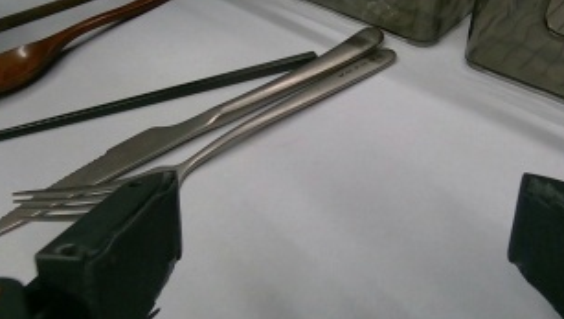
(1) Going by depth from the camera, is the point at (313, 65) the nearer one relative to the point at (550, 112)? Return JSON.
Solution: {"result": false}
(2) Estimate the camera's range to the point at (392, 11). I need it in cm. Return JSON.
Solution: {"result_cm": 22.3}
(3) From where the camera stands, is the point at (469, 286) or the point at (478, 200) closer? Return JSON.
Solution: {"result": "point at (469, 286)"}
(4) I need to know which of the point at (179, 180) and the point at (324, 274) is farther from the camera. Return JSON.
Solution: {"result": "point at (179, 180)"}
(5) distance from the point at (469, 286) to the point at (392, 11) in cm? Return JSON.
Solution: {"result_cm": 15.7}
